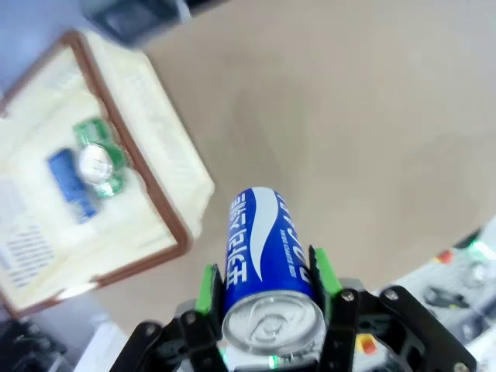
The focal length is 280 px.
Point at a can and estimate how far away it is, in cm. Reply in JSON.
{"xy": [273, 318], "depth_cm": 11.6}
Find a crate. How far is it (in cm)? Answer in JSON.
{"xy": [56, 259], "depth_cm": 46.8}
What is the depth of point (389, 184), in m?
0.46
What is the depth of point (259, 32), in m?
0.38
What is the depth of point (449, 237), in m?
0.50
